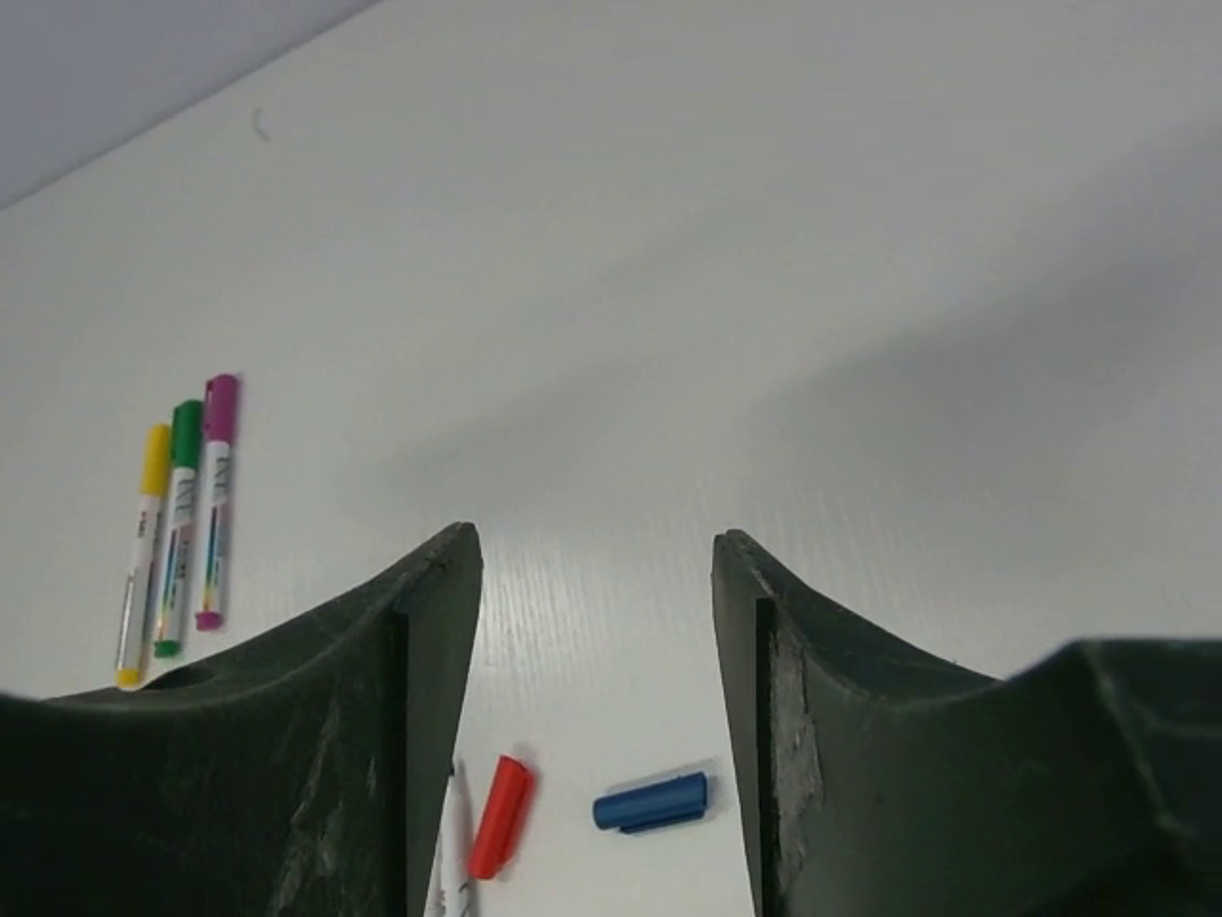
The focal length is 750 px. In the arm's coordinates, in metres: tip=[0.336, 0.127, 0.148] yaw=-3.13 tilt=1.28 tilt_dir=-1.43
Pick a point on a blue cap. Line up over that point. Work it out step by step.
Blue cap: pixel (676, 801)
Where the gripper would land: (770, 629)
Gap right in the picture ≈ -0.034 m
Gap up in the picture ≈ -0.057 m
Picture right, in the arm's axes = (cos(yaw), sin(yaw)) = (cos(-3.13), sin(-3.13)) = (-1.000, -0.012)
Picture up, in the arm's axes = (-sin(yaw), cos(yaw)) = (0.012, -1.000)
Move = gap right × picture right + gap up × picture up = -0.034 × (-1.000, -0.012) + (-0.057) × (0.012, -1.000) = (0.033, 0.057) m
New position = tip + move = (0.336, 0.127) + (0.033, 0.057) = (0.369, 0.184) m
Distance to move = √(0.033² + 0.057²) = 0.066 m
Lined up before the move (within 0.02 m)? 0.066 ≥ 0.02, so no
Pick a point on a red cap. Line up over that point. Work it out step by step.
Red cap: pixel (510, 791)
Where the gripper would land: (770, 629)
Gap right in the picture ≈ -0.098 m
Gap up in the picture ≈ -0.055 m
Picture right, in the arm's axes = (cos(yaw), sin(yaw)) = (cos(-3.13), sin(-3.13)) = (-1.000, -0.012)
Picture up, in the arm's axes = (-sin(yaw), cos(yaw)) = (0.012, -1.000)
Move = gap right × picture right + gap up × picture up = -0.098 × (-1.000, -0.012) + (-0.055) × (0.012, -1.000) = (0.097, 0.056) m
New position = tip + move = (0.336, 0.127) + (0.097, 0.056) = (0.433, 0.183) m
Distance to move = √(0.097² + 0.056²) = 0.112 m
Lined up before the move (within 0.02 m)? 0.112 ≥ 0.02, so no
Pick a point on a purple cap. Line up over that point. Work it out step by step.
Purple cap: pixel (222, 386)
Where the gripper would land: (770, 629)
Gap right in the picture ≈ -0.289 m
Gap up in the picture ≈ 0.143 m
Picture right, in the arm's axes = (cos(yaw), sin(yaw)) = (cos(-3.13), sin(-3.13)) = (-1.000, -0.012)
Picture up, in the arm's axes = (-sin(yaw), cos(yaw)) = (0.012, -1.000)
Move = gap right × picture right + gap up × picture up = -0.289 × (-1.000, -0.012) + 0.143 × (0.012, -1.000) = (0.291, -0.140) m
New position = tip + move = (0.336, 0.127) + (0.291, -0.140) = (0.627, -0.013) m
Distance to move = √(0.291² + (-0.140)²) = 0.323 m
Lined up before the move (within 0.02 m)? 0.323 ≥ 0.02, so no
